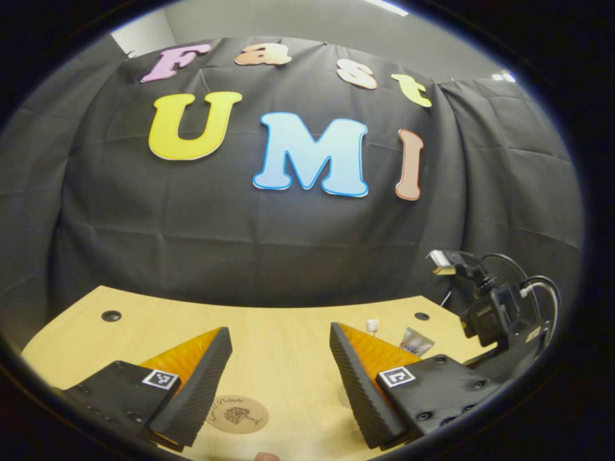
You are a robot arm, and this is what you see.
Operator: How much distance separates the camera from the desktop at (267, 321)?
Robot: 460 millimeters
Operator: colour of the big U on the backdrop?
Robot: Yellow
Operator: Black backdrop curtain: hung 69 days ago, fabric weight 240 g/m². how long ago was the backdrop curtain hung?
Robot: 69 days ago
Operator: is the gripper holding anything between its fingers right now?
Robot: No, the space between the fingertips is empty.
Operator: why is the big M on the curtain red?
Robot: It's not red, it's light blue.
